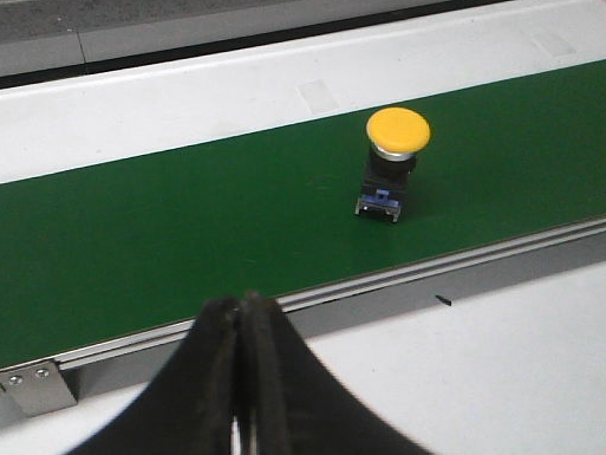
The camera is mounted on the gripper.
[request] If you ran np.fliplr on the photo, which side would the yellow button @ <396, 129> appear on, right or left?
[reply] left
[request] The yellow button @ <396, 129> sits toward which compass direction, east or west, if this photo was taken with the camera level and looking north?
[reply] east
